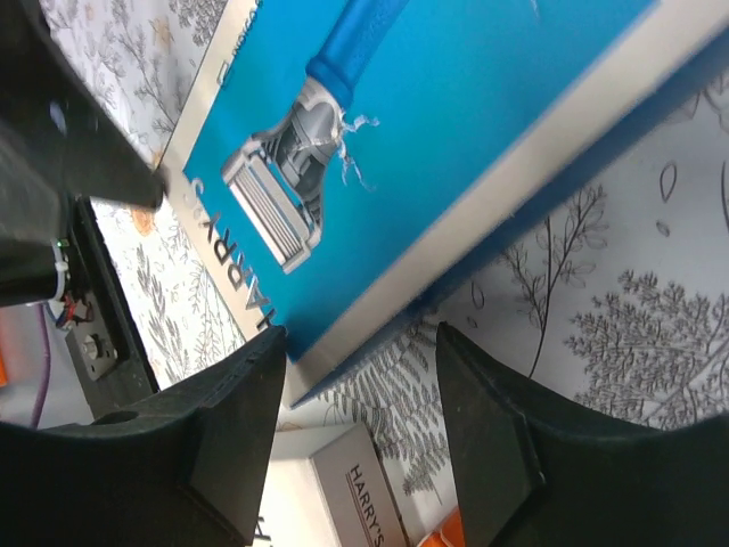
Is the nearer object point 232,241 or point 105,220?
point 232,241

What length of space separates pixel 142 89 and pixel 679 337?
10.73 inches

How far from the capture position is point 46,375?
1.426 feet

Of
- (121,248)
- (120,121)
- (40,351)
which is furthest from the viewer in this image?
(40,351)

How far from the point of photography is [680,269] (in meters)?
0.108

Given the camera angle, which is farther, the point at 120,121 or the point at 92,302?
the point at 92,302

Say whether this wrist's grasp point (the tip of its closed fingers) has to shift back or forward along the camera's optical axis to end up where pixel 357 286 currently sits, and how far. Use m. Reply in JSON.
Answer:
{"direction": "back", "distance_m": 0.021}

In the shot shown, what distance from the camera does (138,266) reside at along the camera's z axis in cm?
28.5

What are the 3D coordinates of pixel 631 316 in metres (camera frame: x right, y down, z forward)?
(0.070, 0.010, 0.116)

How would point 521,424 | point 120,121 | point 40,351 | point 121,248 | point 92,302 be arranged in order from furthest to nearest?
point 40,351
point 92,302
point 121,248
point 120,121
point 521,424

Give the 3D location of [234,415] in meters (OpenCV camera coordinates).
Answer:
(-0.027, 0.028, 0.092)

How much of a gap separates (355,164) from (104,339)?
29.2 centimetres

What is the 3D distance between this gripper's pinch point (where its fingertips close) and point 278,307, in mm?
30

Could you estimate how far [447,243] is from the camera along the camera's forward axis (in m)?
0.107

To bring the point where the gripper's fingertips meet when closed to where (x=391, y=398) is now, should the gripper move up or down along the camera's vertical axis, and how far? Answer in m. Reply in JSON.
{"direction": "down", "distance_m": 0.027}

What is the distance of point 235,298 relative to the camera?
0.168 m

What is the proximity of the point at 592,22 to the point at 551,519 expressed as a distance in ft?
0.278

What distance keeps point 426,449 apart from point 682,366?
0.089 metres

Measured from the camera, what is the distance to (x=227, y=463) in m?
0.087

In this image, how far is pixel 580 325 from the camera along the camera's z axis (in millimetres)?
125

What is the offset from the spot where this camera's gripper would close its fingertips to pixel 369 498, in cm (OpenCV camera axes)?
(0.3, 6.5, 2.1)

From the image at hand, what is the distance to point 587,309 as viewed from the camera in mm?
123

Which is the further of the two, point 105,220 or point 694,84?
point 105,220

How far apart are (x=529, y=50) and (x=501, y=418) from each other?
72 mm

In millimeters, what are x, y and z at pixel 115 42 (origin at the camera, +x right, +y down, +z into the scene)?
(-145, -137, 258)

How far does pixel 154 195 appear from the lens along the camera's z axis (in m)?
0.178

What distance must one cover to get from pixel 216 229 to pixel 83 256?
0.218m
